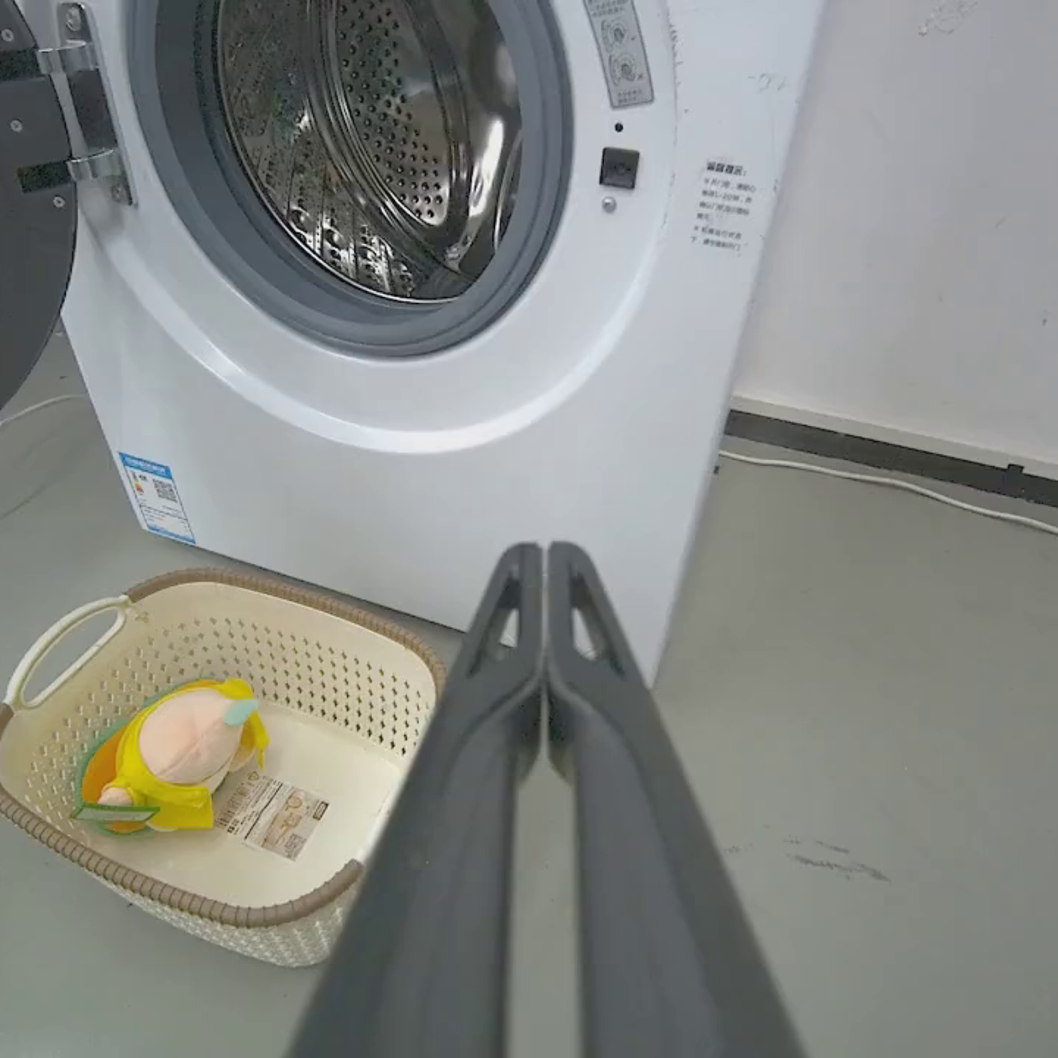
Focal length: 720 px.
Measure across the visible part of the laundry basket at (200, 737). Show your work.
Physical size ≈ 26.1 cm
Edge pixels: (131, 901), (267, 581)
Size in pixels = √((267 − 131)² + (901 − 581)²) = 348 px
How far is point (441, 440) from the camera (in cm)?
60.6
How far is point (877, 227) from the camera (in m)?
0.88
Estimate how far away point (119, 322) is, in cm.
65.1
